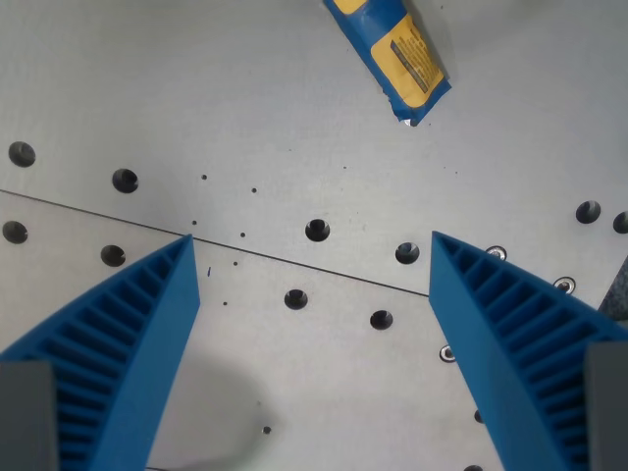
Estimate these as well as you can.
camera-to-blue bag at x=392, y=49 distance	36 cm
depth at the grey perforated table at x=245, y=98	40 cm
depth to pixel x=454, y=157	41 cm
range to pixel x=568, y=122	40 cm
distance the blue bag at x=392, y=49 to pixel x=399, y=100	3 cm
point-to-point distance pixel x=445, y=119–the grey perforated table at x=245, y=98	14 cm
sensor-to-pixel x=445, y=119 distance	40 cm
